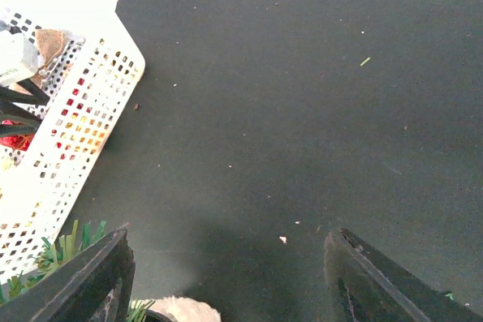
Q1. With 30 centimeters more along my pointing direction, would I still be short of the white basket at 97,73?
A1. Nope.

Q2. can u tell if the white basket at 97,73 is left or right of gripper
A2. Left.

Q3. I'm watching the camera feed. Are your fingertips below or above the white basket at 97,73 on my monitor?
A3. Below.

